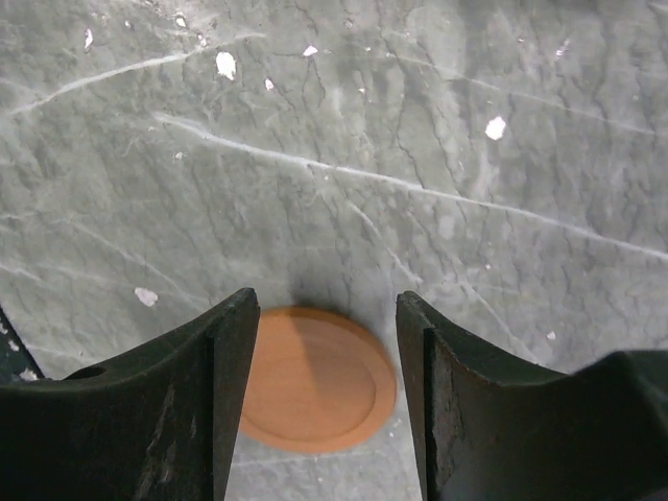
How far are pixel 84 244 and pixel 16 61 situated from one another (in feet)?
0.233

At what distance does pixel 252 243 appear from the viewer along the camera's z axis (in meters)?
0.168

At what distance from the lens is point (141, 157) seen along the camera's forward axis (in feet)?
0.506

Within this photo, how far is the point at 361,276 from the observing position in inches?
6.79

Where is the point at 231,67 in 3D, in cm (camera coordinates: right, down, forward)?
(-3.7, -6.1, 13.8)

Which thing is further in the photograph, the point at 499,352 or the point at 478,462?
the point at 499,352

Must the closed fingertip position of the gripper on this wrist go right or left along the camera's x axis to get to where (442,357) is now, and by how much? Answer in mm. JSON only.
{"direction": "right", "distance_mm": 24}

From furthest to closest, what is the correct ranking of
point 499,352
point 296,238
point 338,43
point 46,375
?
1. point 46,375
2. point 296,238
3. point 338,43
4. point 499,352

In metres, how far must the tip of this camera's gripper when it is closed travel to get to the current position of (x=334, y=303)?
0.031

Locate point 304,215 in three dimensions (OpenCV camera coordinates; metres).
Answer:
(-0.015, -0.013, 0.161)

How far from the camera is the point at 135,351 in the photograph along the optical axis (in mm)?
90

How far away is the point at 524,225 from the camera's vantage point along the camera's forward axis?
0.519 feet

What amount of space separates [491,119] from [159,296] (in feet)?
0.508

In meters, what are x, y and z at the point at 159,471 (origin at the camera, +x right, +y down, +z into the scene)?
(-0.032, 0.039, 0.071)

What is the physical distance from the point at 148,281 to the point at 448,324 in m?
0.134

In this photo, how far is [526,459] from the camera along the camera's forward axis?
51 millimetres

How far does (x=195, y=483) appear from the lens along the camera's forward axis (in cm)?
8.6

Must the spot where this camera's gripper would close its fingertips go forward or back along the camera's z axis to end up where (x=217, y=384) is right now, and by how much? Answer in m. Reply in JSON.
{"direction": "back", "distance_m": 0.050}

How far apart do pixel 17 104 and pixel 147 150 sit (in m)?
0.048

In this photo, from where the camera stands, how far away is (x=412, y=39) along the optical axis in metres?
0.131

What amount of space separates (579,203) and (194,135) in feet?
0.476

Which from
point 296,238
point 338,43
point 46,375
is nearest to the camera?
point 338,43

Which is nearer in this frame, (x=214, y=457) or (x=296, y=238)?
(x=214, y=457)

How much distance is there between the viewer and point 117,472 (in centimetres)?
6.1

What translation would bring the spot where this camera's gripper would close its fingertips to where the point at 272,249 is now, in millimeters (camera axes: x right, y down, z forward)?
(-25, -16, 19)

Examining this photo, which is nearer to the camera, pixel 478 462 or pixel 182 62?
pixel 478 462

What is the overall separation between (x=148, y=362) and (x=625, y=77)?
0.161 meters
